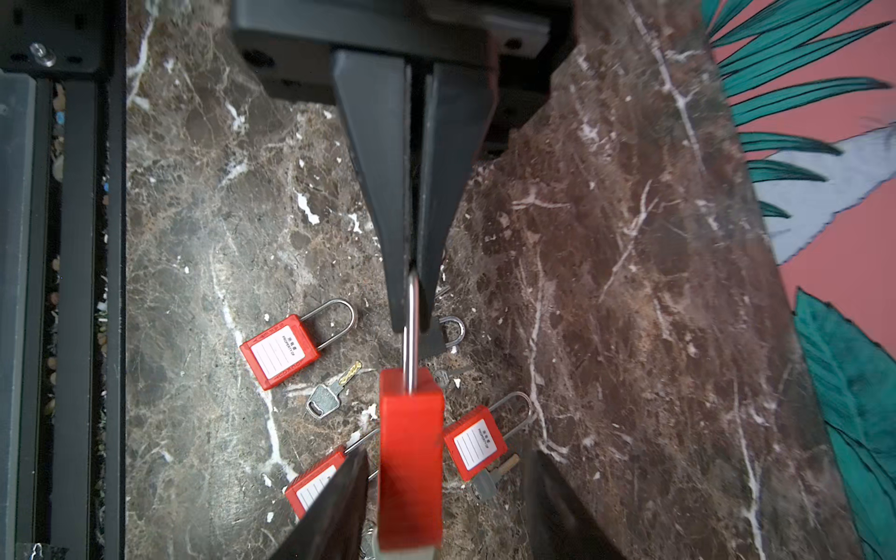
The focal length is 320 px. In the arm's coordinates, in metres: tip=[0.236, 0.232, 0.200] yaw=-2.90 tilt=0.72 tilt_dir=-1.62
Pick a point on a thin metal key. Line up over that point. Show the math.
Thin metal key: pixel (322, 403)
Where the gripper would land: (436, 463)
Error right in the image ≈ -0.055 m
Error up in the image ≈ -0.001 m
Image right, in the arm's axes = (cos(yaw), sin(yaw)) = (cos(-2.90), sin(-2.90)) = (-0.971, -0.239)
Image up, in the arm's axes = (-sin(yaw), cos(yaw)) = (0.239, -0.971)
Move = error right × image right + error up × image up = -0.055 × (-0.971, -0.239) + (-0.001) × (0.239, -0.971) = (0.053, 0.014) m
New position = tip + move = (0.236, 0.232) + (0.053, 0.014) = (0.289, 0.246) m
Distance to move = √(0.053² + 0.014²) = 0.055 m
Lined up before moving (within 0.02 m)? 0.055 ≥ 0.02, so no
